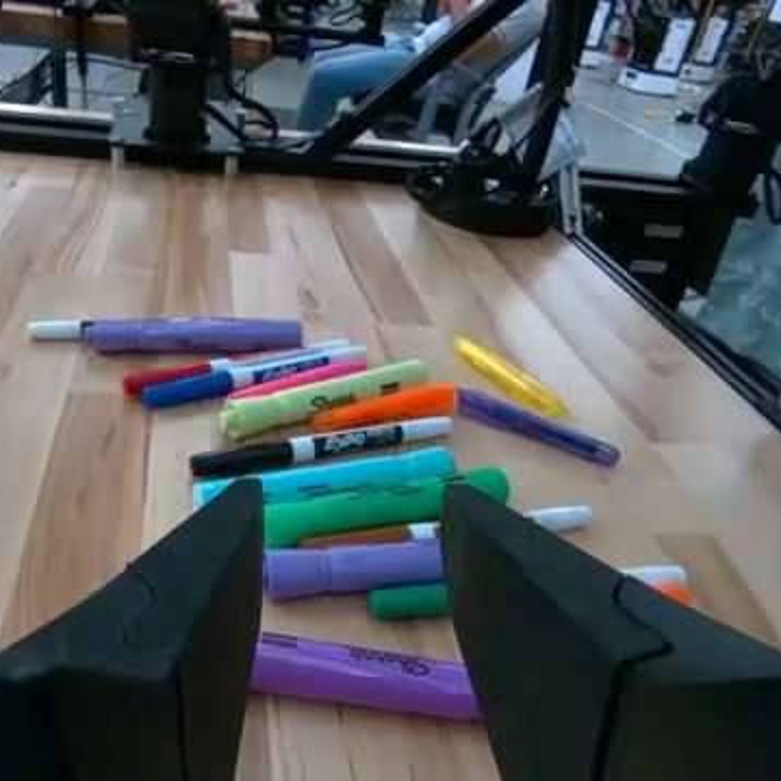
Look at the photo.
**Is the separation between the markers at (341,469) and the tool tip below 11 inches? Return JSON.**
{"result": true}

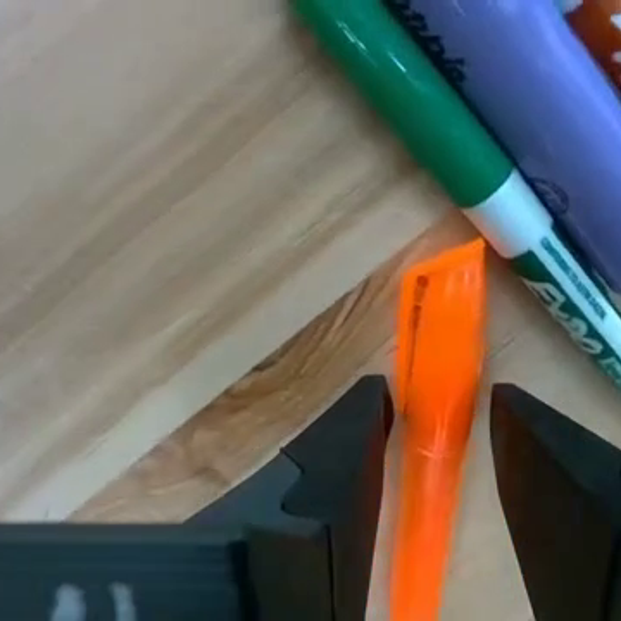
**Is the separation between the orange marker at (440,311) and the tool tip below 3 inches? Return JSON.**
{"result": true}

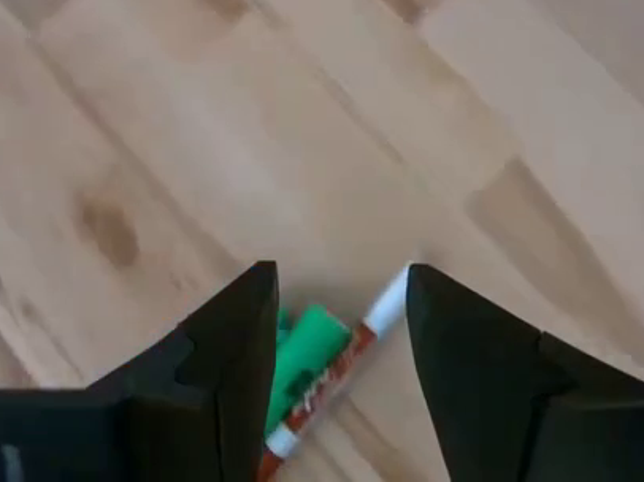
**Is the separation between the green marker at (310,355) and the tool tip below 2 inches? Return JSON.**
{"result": false}

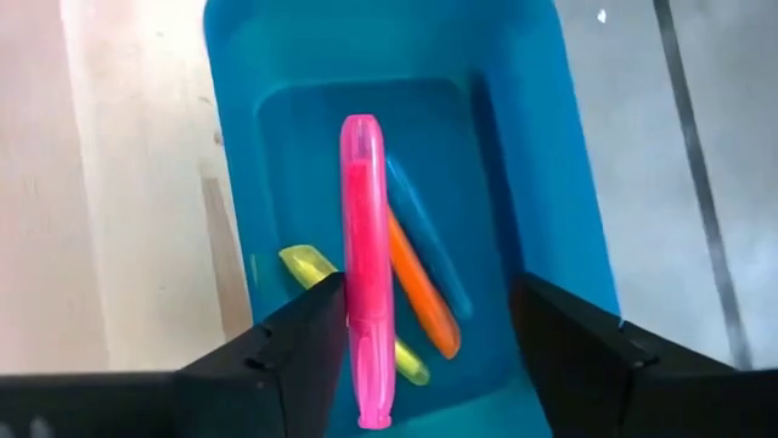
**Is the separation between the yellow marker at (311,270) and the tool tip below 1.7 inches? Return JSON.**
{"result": false}

